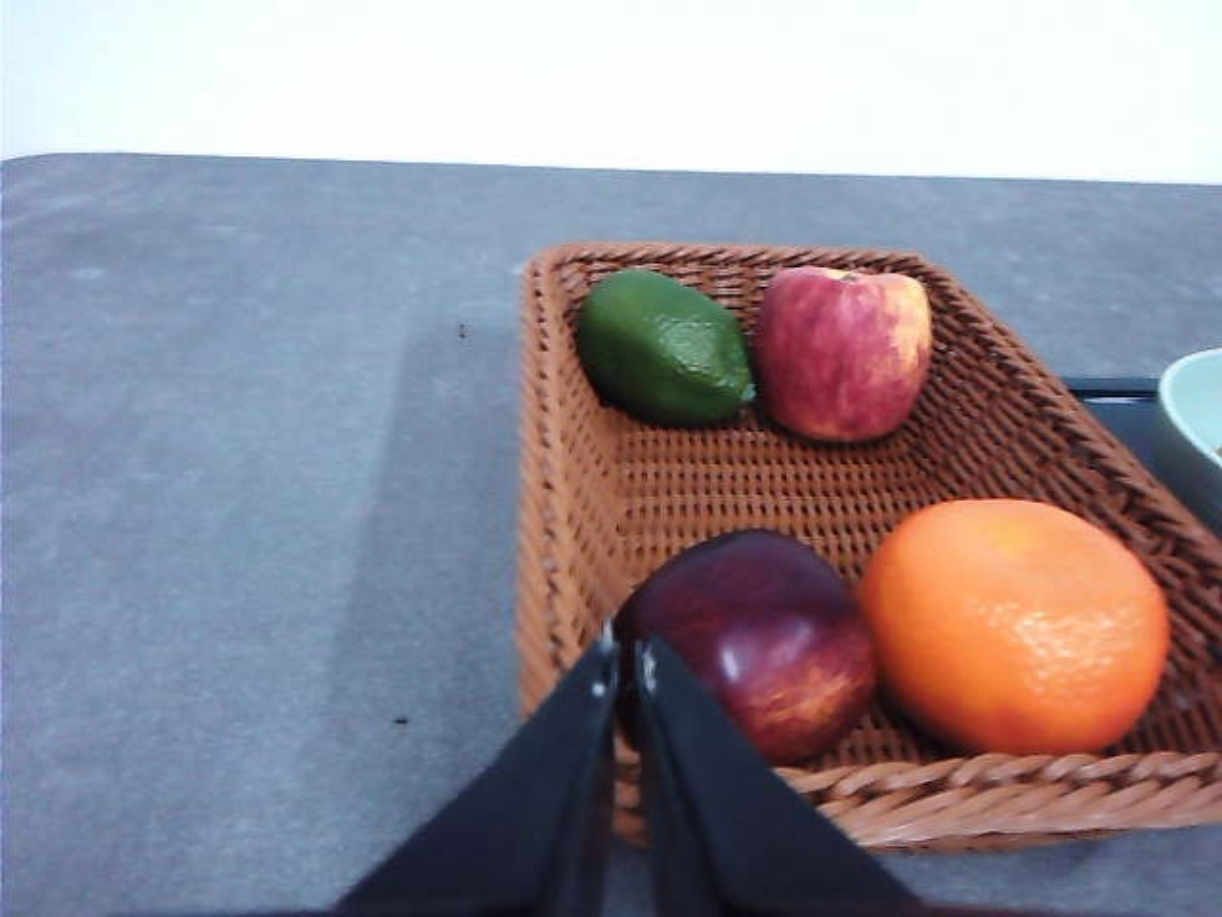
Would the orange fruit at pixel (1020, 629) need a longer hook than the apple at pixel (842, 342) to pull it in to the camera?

no

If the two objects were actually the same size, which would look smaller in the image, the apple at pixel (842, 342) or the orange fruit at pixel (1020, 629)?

the apple

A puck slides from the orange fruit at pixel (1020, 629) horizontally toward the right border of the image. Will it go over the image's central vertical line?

no

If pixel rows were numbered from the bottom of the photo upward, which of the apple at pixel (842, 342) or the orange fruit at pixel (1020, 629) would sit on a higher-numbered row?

the apple

